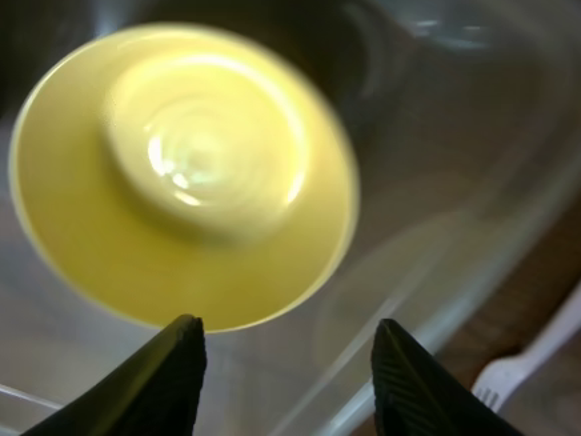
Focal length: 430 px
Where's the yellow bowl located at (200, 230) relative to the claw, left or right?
left
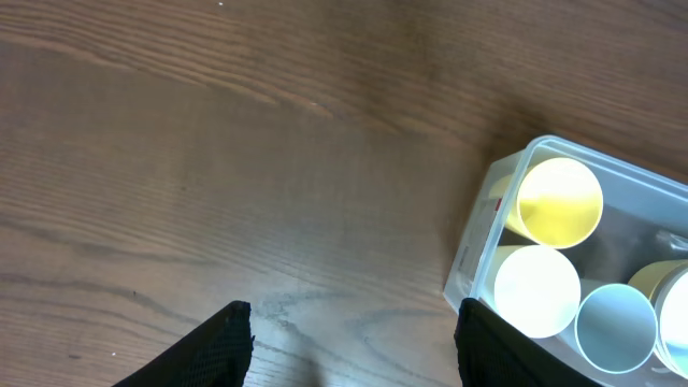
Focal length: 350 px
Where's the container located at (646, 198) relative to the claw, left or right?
right
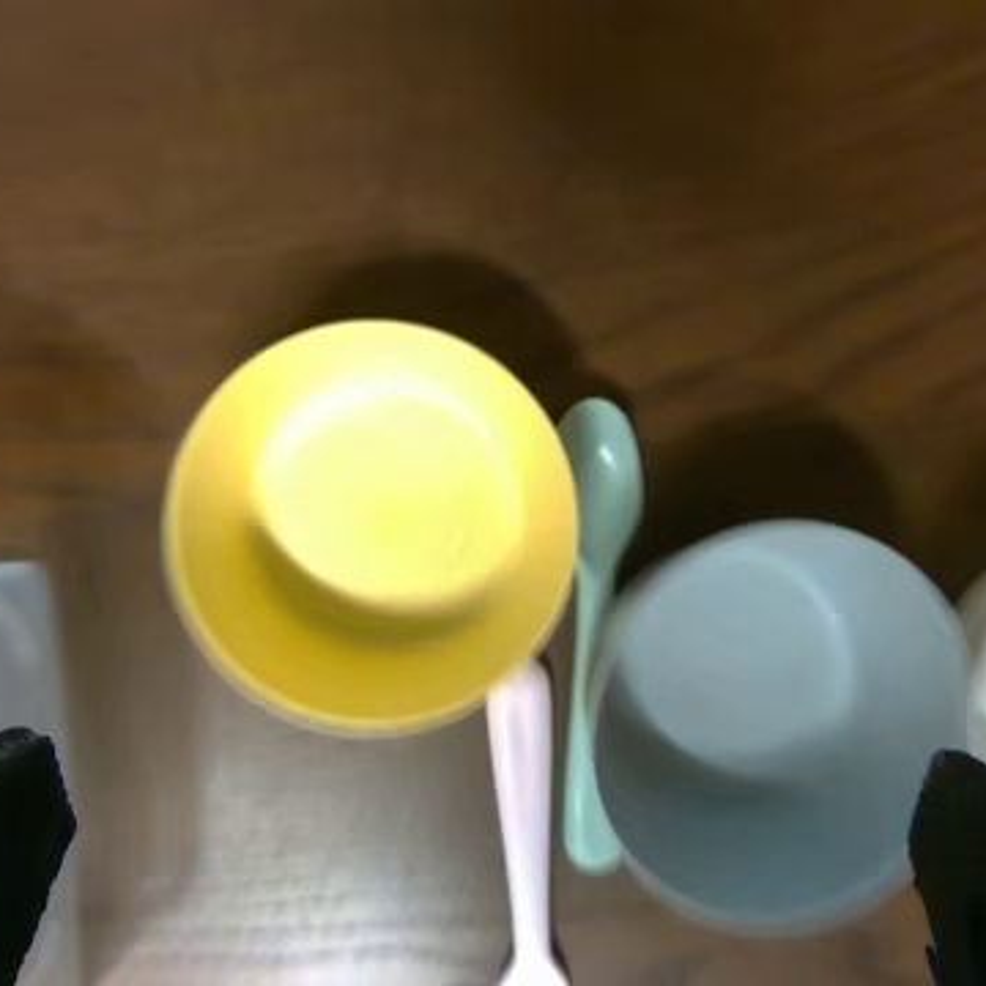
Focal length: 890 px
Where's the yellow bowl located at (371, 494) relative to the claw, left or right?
left
